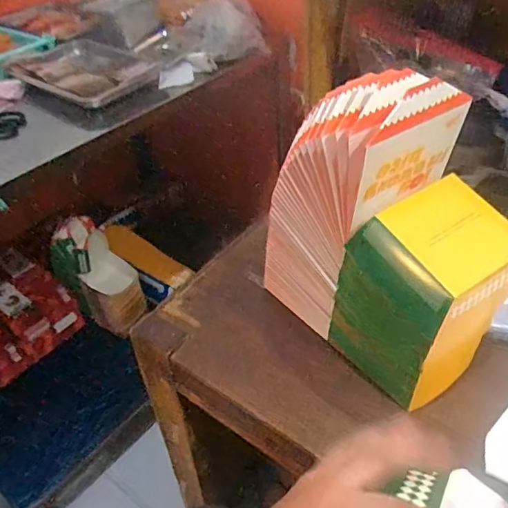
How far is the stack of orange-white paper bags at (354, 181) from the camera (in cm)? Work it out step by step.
Edge pixels: (437, 78), (280, 301)
Actual size ≈ 25.6 cm
Apparent size = √((437 - 280)² + (301 - 78)²) = 273 px
Focal length ≈ 510 px
Distance from the camera = focal length × actual size / apparent size = 510 × 25.6 / 273 = 47.8 cm
